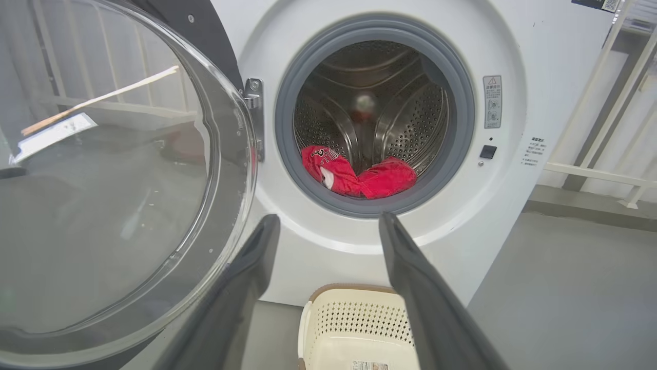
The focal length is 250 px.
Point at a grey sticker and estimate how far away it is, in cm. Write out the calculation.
Position in the image: (491, 102)
Opposite edges: (492, 75), (492, 128)
Apparent size = 128 − 75 = 53 px
Actual size ≈ 7.9 cm
Depth = focal length × actual size / apparent size = 250 × 7.9 / 53 = 37.3 cm
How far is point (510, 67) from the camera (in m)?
0.345
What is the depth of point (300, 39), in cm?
35.7
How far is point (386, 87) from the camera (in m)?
0.648
